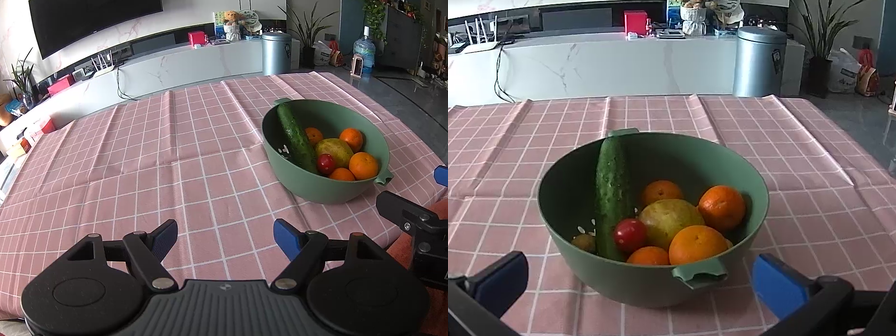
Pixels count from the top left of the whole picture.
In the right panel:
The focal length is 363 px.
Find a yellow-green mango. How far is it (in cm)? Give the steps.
Position in the image: (671, 218)
Opposite edges: (647, 235), (691, 204)
Span in the image = √((691 − 647)² + (235 − 204)²) = 54 px
Actual span ≈ 4.6 cm
Distance = focal length × actual span ÷ span in the image = 363 × 4.6 ÷ 54 = 30.9 cm
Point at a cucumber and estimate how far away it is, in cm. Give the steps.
Position in the image: (612, 189)
Opposite edges: (595, 194), (632, 195)
Span in the image = √((632 − 595)² + (195 − 194)²) = 37 px
Actual span ≈ 3.3 cm
Distance = focal length × actual span ÷ span in the image = 363 × 3.3 ÷ 37 = 32.4 cm
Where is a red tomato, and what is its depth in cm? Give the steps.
Position in the image: (629, 234)
Opposite edges: (615, 243), (645, 226)
Span in the image = √((645 − 615)² + (243 − 226)²) = 34 px
Actual span ≈ 2.8 cm
Distance = focal length × actual span ÷ span in the image = 363 × 2.8 ÷ 34 = 29.9 cm
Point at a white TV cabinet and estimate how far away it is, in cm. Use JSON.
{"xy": [598, 61], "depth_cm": 177.2}
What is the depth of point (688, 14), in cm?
179.7
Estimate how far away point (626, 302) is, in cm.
26.6
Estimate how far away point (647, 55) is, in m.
1.775
